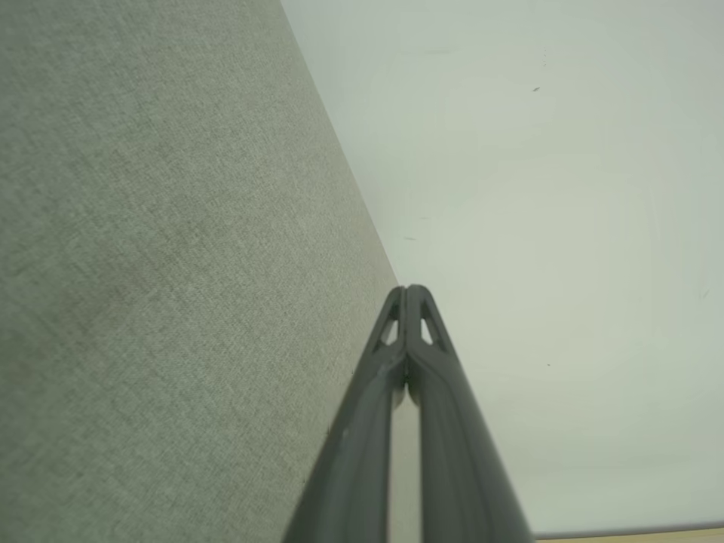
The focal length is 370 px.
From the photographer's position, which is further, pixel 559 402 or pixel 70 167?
pixel 559 402

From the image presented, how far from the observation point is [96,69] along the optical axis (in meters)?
0.178

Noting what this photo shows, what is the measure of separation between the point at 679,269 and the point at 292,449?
1.905 ft

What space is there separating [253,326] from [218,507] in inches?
3.91

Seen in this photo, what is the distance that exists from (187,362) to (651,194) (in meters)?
0.559

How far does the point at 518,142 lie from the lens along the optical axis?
460 millimetres

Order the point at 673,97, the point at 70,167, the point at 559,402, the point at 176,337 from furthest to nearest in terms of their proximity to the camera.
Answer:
1. the point at 559,402
2. the point at 673,97
3. the point at 176,337
4. the point at 70,167

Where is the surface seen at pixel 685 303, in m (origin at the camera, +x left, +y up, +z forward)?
(-0.502, -0.049, 0.505)

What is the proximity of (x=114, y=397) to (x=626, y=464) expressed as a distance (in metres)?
0.911

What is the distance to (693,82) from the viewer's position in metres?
0.382

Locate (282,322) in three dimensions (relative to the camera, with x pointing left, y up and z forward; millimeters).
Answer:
(56, -36, 266)

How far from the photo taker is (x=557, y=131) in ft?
1.454

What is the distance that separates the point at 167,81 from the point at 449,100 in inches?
13.65

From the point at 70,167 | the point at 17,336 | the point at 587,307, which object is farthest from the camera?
the point at 587,307

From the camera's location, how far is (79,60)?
0.561ft

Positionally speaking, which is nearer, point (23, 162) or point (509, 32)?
point (23, 162)

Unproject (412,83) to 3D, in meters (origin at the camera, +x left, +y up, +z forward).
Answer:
(-0.064, 0.239, 0.466)

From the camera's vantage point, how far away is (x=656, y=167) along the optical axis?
1.413 ft

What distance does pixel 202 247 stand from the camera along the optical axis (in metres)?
0.213

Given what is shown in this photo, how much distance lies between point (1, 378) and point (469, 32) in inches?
19.71

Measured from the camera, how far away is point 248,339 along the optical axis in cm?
23.0

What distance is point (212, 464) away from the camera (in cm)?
18.8

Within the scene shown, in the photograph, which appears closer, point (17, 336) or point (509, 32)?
point (17, 336)
